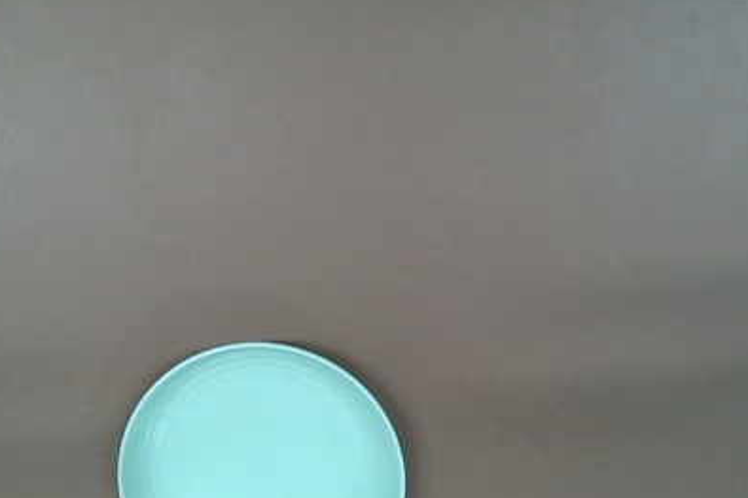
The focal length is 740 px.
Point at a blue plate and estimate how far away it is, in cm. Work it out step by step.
Location: (262, 461)
Edge pixels: (120, 479), (404, 479)
Apparent span = 404 - 120 = 284 px
Actual span: about 19.8 cm
Distance from the camera = focal length * actual span / apparent span = 740 * 19.8 / 284 = 51.6 cm
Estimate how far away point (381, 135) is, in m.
0.486
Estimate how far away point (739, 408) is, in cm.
49.9
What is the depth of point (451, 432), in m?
0.514
